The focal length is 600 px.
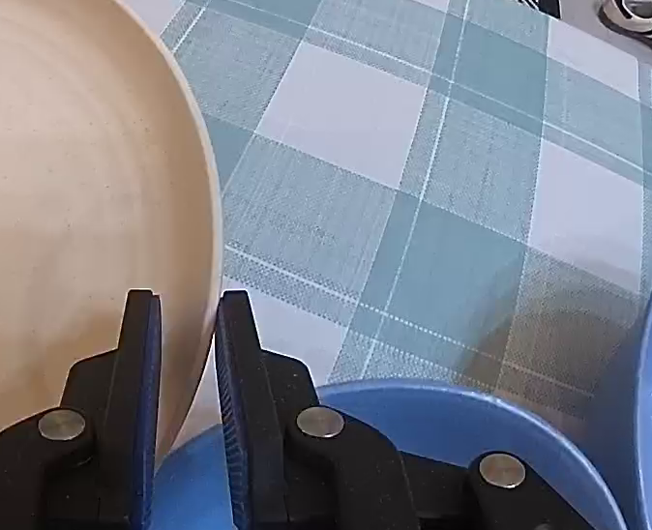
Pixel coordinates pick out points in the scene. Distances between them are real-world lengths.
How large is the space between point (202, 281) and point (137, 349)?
41mm

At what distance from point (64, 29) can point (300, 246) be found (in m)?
0.125

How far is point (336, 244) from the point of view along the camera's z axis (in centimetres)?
24.3

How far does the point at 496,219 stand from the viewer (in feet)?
0.867

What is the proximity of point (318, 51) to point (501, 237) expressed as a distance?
0.128 metres

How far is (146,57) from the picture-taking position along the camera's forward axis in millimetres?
152

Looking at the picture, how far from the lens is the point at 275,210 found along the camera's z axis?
243mm

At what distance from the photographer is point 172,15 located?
0.912 feet

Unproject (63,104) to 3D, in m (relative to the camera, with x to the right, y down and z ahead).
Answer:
(-0.076, -0.046, 0.156)

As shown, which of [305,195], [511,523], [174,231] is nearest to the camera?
[511,523]

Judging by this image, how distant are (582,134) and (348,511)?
0.934 ft

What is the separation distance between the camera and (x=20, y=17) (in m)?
0.154

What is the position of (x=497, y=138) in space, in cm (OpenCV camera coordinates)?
(8.7, -5.9, 28.3)

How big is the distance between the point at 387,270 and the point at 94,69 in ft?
0.456

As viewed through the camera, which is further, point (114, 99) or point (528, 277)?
point (528, 277)

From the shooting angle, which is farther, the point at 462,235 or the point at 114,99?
the point at 462,235

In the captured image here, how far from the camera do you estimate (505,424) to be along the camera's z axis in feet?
0.484

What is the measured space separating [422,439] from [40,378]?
0.101 meters

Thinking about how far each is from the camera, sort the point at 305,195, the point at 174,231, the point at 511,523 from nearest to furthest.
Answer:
1. the point at 511,523
2. the point at 174,231
3. the point at 305,195

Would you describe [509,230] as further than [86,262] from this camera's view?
Yes

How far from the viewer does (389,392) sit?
0.469 feet

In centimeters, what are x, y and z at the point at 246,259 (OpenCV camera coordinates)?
(-3.1, -0.2, 23.3)

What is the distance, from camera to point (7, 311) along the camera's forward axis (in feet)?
0.470
